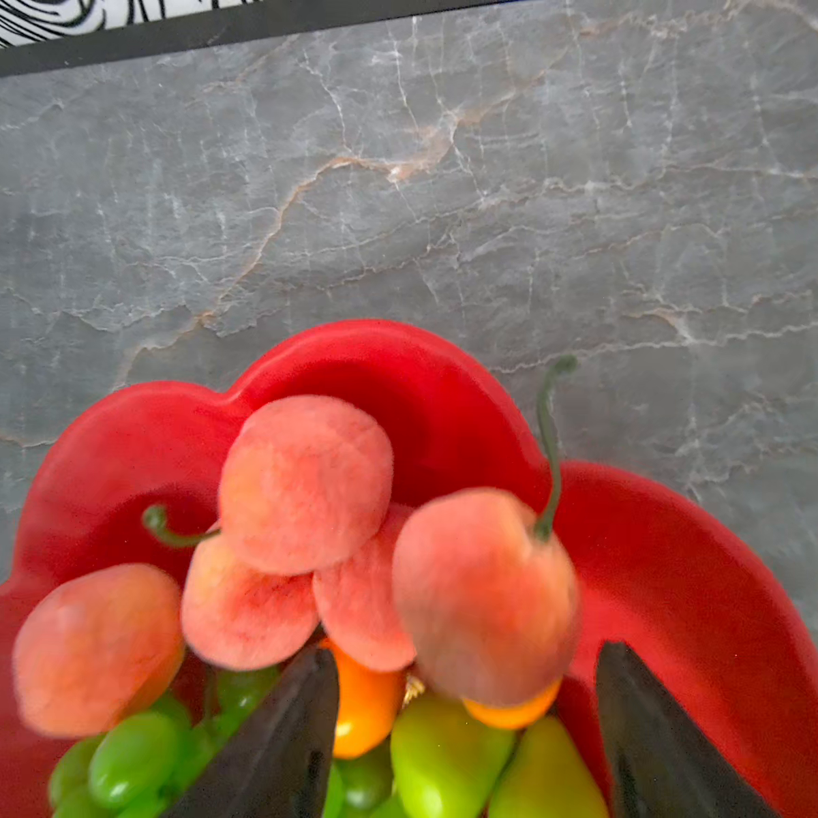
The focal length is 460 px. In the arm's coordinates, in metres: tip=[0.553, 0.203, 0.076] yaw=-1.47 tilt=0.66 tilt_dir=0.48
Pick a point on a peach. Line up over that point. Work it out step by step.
Peach: at (482, 595)
Spot straight below the gripper: (458, 668)
Gap right in the picture ≈ 0.007 m
Gap up in the picture ≈ 0.015 m
Picture right, in the arm's axes = (cos(yaw), sin(yaw)) = (cos(-1.47), sin(-1.47)) = (0.101, -0.995)
Picture up, in the arm's axes = (-sin(yaw), cos(yaw)) = (0.995, 0.101)
Move = gap right × picture right + gap up × picture up = 0.007 × (0.101, -0.995) + 0.015 × (0.995, 0.101) = (0.016, -0.005) m
Target = tip + move = (0.553, 0.203) + (0.016, -0.005) = (0.569, 0.198) m
Length of the move = √(0.016² + (-0.005)²) = 0.017 m
Lined up before the move (within 0.02 m)? 0.017 < 0.02, so yes
